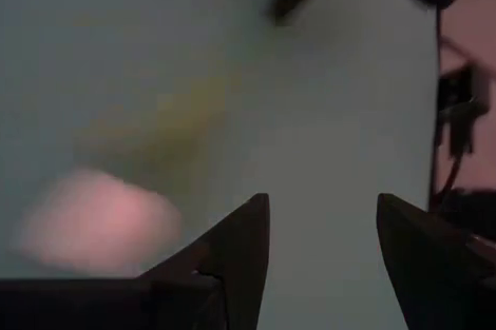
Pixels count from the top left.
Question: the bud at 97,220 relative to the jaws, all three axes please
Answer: 12.1 cm to the left, 4.6 cm down and 6.9 cm forward to reach the bud at 97,220.

